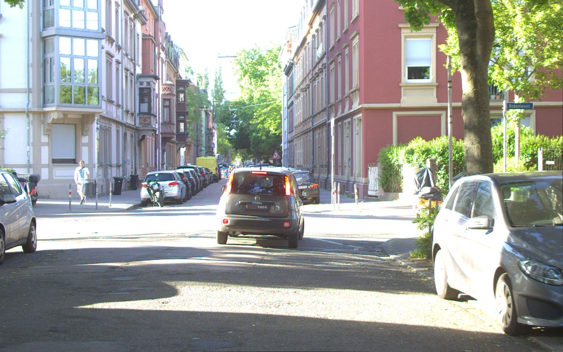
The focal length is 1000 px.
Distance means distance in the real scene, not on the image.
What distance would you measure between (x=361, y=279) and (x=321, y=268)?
4.06 feet

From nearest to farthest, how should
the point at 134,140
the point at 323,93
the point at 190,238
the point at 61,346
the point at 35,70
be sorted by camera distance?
1. the point at 61,346
2. the point at 190,238
3. the point at 35,70
4. the point at 134,140
5. the point at 323,93

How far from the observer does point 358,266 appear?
652 inches

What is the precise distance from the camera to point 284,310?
10.9 meters

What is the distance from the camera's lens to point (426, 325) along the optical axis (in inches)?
403

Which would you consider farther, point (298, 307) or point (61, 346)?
point (298, 307)

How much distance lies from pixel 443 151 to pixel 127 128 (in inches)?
909

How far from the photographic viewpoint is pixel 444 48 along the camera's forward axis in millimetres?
42082

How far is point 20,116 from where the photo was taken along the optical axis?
44.6 metres

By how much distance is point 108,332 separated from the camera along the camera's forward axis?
9063 mm

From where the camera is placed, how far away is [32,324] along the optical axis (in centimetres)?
965

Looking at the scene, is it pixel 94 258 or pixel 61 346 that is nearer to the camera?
pixel 61 346

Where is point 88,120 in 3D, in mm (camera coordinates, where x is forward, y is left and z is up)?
(45780, 8715, 2371)

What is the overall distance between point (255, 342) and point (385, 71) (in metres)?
34.5

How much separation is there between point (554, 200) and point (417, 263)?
6575 millimetres

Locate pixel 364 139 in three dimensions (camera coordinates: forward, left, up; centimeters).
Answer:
(4595, -389, 148)

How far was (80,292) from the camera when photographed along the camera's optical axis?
12187mm

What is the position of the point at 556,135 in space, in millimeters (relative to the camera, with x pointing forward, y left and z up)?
(41572, -11445, 1511)

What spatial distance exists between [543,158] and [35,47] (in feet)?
73.5

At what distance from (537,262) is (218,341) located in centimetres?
316

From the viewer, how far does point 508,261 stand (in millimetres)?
9821

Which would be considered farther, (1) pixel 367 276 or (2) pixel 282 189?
(2) pixel 282 189

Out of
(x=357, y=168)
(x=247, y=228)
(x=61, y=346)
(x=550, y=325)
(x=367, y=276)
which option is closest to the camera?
(x=61, y=346)
